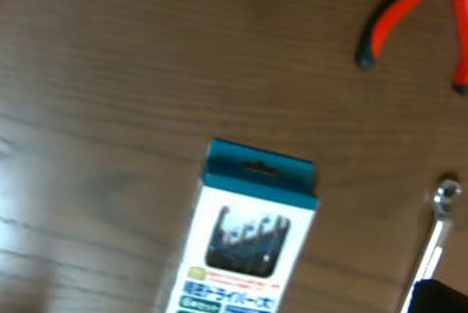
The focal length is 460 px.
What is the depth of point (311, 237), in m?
0.324
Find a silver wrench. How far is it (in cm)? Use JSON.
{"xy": [449, 190], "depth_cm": 32.2}
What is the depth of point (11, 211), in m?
0.294
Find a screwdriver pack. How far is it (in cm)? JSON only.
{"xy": [255, 200], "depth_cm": 28.7}
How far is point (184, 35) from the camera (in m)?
0.276
